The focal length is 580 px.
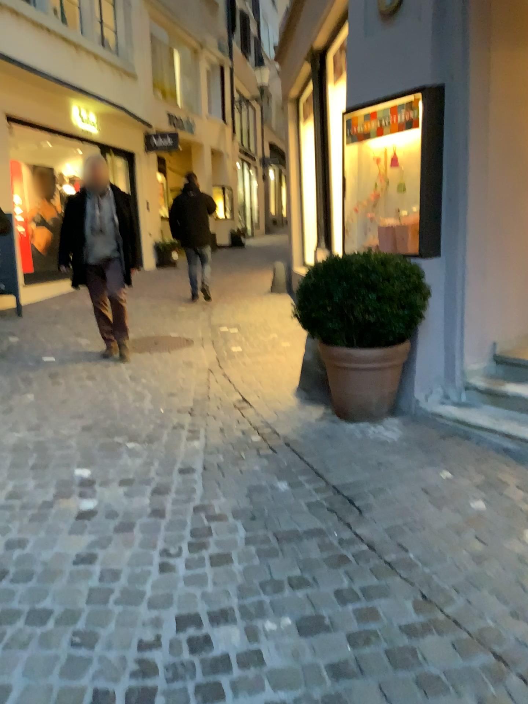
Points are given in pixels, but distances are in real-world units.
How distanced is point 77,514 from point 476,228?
2788mm

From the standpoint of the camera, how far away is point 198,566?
6.96 ft

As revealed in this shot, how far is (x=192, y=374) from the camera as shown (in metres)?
4.68

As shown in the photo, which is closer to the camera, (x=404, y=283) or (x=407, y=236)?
(x=404, y=283)

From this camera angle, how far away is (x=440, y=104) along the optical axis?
339cm

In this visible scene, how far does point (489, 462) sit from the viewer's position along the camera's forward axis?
2.96 meters

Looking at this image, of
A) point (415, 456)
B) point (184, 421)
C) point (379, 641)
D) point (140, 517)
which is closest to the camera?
point (379, 641)

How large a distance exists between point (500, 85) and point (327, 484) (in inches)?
105

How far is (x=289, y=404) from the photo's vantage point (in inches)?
154

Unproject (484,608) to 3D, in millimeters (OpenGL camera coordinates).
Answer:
(716, -854, -1893)

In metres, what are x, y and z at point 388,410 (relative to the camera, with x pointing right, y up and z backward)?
(0.77, -0.40, -3.60)

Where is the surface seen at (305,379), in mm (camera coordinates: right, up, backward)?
(308, -256, -4250)

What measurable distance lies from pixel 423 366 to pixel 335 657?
2286 millimetres

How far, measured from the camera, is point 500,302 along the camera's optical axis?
3.72m

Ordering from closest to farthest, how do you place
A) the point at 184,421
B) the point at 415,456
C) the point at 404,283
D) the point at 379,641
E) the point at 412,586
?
the point at 379,641 → the point at 412,586 → the point at 415,456 → the point at 404,283 → the point at 184,421

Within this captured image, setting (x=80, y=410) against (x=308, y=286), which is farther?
(x=80, y=410)

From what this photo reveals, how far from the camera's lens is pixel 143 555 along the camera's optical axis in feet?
7.19

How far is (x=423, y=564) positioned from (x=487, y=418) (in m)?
1.46

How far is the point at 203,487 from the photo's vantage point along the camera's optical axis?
9.04ft

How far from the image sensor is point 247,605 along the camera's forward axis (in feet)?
6.24

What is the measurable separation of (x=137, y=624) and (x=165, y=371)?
10.0 feet

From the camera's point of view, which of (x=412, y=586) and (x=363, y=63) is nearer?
(x=412, y=586)

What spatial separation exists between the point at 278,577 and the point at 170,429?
63.5 inches
